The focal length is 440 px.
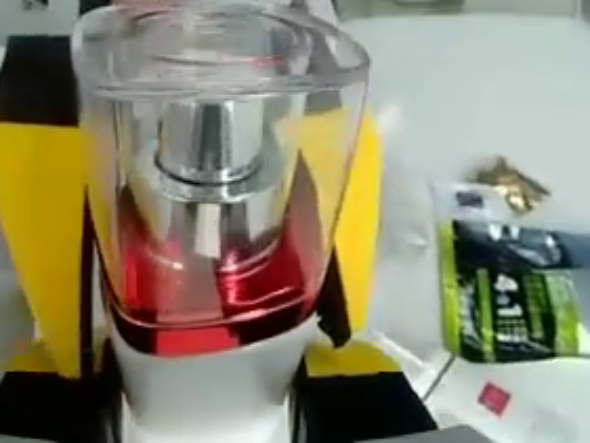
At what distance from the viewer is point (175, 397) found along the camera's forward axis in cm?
8.1

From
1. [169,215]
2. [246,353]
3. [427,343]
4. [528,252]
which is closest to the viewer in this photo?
[169,215]

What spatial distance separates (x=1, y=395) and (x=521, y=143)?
0.464 metres

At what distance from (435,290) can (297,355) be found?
0.202m

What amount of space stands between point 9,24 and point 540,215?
37.1cm

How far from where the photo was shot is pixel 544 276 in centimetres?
27.5

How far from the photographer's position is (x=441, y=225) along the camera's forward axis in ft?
1.032

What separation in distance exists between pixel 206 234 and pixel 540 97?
57.9 centimetres

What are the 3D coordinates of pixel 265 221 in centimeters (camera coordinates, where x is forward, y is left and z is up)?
(6.4, 0.4, 0.0)

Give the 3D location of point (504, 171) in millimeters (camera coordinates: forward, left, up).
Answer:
(372, -192, 37)

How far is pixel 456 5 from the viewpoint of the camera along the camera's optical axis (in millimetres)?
3115

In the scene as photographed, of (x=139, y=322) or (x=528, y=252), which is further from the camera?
(x=528, y=252)

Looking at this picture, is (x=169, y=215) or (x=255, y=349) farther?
(x=255, y=349)

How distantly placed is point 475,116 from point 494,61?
209mm

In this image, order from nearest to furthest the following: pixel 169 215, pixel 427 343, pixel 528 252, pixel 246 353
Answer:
1. pixel 169 215
2. pixel 246 353
3. pixel 427 343
4. pixel 528 252

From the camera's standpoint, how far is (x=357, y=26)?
26.11 inches

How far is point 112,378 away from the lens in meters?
0.087

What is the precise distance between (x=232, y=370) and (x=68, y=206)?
0.043 m

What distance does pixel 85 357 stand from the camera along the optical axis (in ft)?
0.266

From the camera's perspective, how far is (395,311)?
25.7 centimetres

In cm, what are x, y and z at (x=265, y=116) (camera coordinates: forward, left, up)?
(5.6, 0.4, 1.4)

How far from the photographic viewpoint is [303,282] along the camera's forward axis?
0.249 ft

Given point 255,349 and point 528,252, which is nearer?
point 255,349
